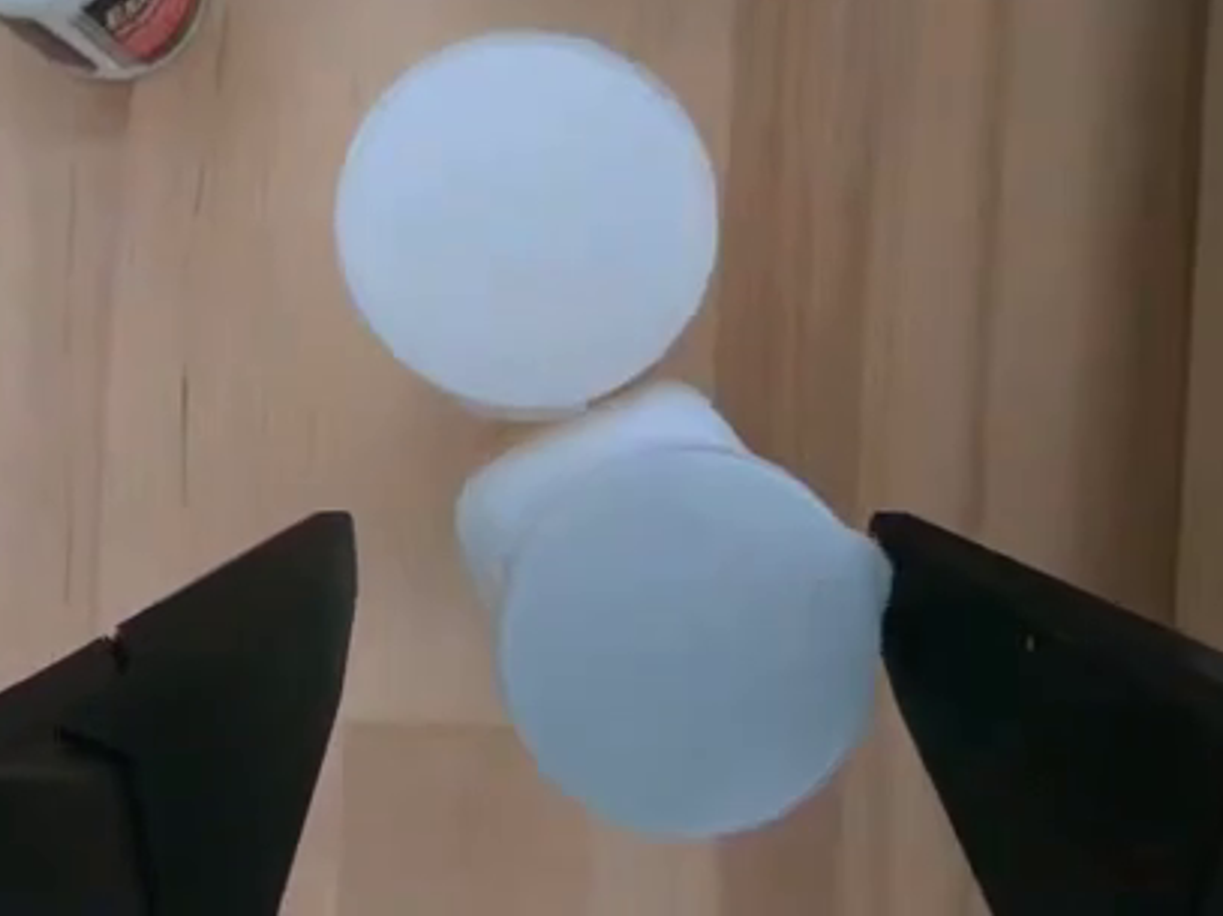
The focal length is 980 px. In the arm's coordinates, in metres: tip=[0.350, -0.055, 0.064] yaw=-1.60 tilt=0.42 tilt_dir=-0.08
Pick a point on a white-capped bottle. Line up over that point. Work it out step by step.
White-capped bottle: at (686, 647)
Spot straight below the gripper: (627, 548)
Error right in the picture ≈ 0.003 m
Error up in the picture ≈ -0.008 m
Picture right, in the arm's axes = (cos(yaw), sin(yaw)) = (cos(-1.60), sin(-1.60)) = (-0.029, -1.000)
Picture up, in the arm's axes = (-sin(yaw), cos(yaw)) = (1.000, -0.029)
Move = error right × picture right + error up × picture up = 0.003 × (-0.029, -1.000) + (-0.008) × (1.000, -0.029) = (-0.008, -0.003) m
Target = tip + move = (0.350, -0.055) + (-0.008, -0.003) = (0.342, -0.058) m
Distance to move = √((-0.008)² + (-0.003)²) = 0.009 m
Lined up to begin with (within 0.02 m)? 0.009 < 0.02, so yes
